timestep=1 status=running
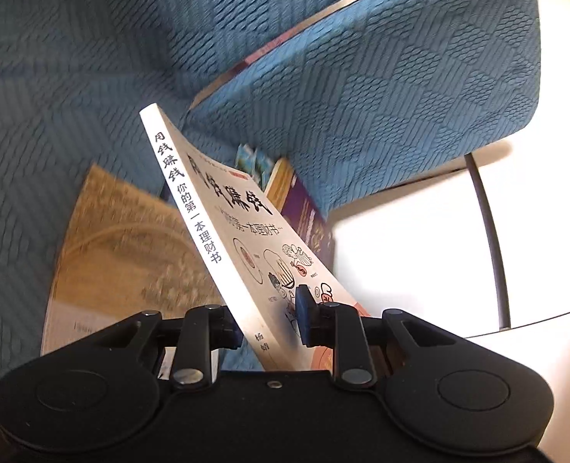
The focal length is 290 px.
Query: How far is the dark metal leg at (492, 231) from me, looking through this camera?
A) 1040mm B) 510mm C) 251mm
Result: B
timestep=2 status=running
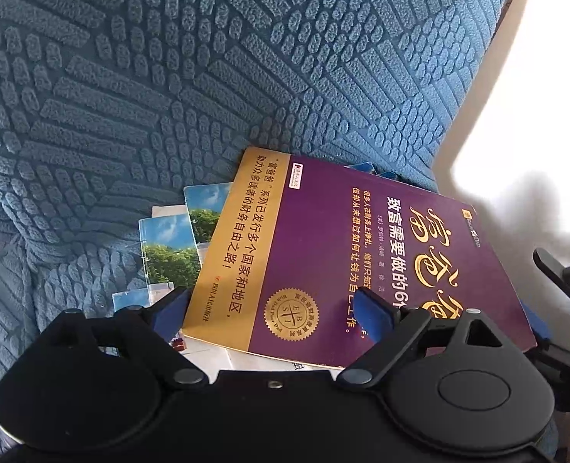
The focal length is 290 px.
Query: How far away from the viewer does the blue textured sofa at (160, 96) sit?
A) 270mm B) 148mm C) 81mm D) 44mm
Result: B
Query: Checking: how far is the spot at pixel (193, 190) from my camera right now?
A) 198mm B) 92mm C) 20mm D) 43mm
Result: A
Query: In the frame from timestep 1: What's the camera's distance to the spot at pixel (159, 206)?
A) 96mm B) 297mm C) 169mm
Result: B
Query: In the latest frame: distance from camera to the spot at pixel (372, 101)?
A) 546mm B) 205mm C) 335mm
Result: B
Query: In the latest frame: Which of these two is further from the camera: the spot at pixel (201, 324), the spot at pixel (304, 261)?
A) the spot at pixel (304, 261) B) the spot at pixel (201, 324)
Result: A
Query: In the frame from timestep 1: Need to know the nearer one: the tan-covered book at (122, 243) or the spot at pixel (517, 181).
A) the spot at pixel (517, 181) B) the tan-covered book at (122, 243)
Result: B
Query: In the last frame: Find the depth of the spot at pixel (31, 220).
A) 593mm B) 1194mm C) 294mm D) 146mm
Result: D
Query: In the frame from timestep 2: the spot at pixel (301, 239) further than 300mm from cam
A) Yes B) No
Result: B
